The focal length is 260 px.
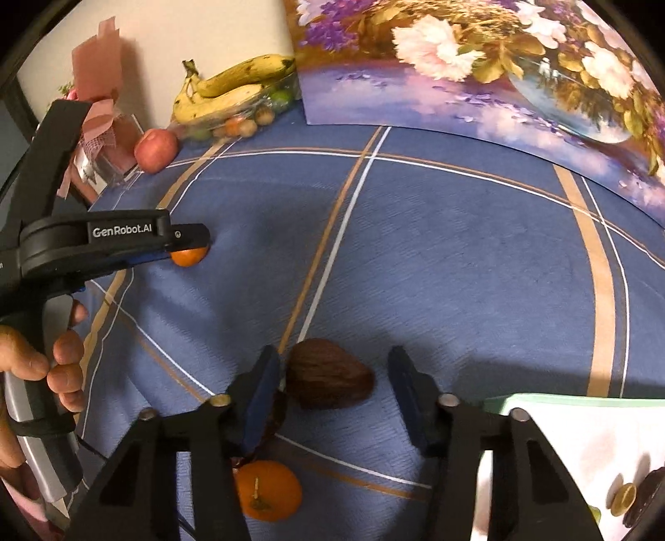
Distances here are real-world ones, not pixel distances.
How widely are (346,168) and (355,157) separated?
0.063 ft

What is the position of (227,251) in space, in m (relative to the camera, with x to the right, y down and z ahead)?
(-0.081, -0.026, 0.187)

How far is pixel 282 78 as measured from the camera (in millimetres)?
243

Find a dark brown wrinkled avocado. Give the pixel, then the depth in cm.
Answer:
(328, 375), 10.4 cm

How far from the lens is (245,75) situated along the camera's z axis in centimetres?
22.5

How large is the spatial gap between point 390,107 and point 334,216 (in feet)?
0.500

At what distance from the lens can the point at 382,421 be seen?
11.5 centimetres

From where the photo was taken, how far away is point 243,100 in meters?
0.238

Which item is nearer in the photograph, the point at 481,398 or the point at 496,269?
the point at 481,398

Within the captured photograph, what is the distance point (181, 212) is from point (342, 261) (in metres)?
0.190

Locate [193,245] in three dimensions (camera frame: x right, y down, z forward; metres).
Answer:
(-0.104, -0.030, 0.170)

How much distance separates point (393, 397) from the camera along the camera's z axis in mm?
119

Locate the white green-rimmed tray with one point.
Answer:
[582,420]

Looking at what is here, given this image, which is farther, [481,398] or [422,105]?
[422,105]

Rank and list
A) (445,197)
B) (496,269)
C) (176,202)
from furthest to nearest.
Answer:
(176,202)
(445,197)
(496,269)

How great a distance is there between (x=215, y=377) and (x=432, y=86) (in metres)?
0.307

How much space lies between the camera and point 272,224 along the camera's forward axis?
188 mm

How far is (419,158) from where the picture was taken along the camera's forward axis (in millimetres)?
194

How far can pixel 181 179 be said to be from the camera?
0.267m
